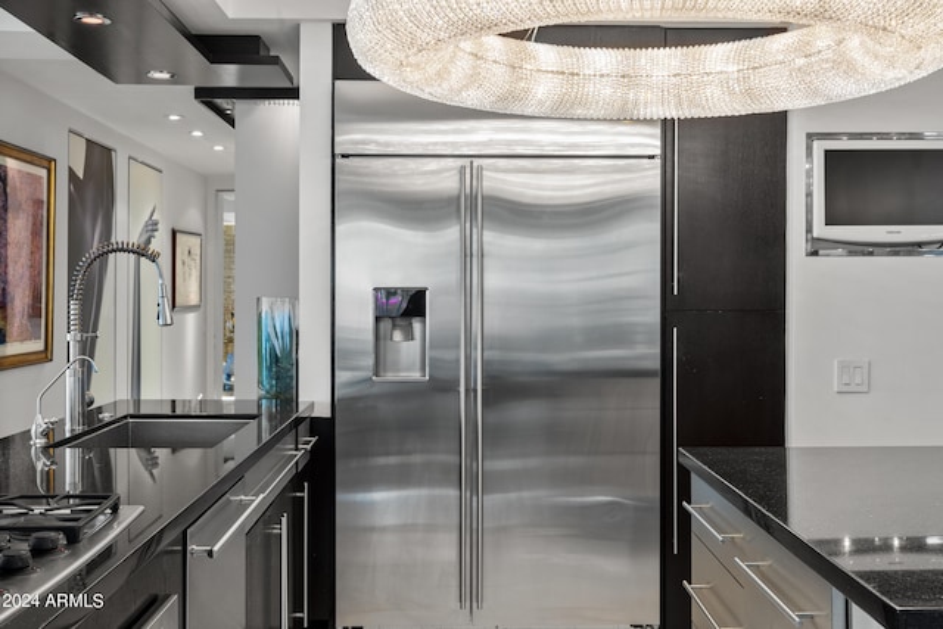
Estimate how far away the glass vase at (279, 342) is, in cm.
336.7
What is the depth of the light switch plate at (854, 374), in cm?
336.7
